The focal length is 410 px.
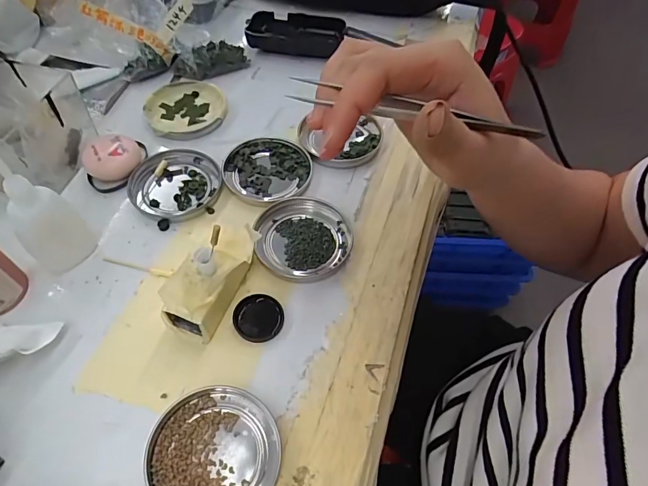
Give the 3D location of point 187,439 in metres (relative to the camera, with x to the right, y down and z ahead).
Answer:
(-0.085, 0.122, 0.244)

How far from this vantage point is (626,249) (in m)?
0.371

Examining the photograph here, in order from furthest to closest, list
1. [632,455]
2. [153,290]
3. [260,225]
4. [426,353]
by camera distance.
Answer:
[426,353]
[260,225]
[153,290]
[632,455]

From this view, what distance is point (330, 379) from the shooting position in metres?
0.275

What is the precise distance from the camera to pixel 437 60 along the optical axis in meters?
0.211

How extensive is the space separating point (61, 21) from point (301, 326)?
1.525ft

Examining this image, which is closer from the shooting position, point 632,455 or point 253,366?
point 632,455

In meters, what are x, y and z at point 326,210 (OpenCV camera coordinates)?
(0.001, -0.026, 0.355)

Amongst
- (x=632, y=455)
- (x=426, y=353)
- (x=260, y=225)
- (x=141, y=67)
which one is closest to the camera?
(x=632, y=455)

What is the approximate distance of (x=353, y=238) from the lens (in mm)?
346

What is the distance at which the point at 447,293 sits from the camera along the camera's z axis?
3.500 ft

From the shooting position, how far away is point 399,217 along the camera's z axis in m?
0.357

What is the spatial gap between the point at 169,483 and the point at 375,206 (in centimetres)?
25.8

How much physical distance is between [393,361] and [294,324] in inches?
2.93

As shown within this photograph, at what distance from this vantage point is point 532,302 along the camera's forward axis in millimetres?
1101

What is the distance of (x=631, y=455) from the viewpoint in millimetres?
195

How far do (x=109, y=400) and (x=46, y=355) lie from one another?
0.191ft

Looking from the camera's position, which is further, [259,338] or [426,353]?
[426,353]

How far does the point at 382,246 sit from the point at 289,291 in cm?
8.6

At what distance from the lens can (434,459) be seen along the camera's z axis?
348mm

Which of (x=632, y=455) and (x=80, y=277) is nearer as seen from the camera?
(x=632, y=455)

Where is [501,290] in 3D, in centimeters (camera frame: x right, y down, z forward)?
(43.9, 12.3, 105.8)

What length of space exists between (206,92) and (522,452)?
418mm
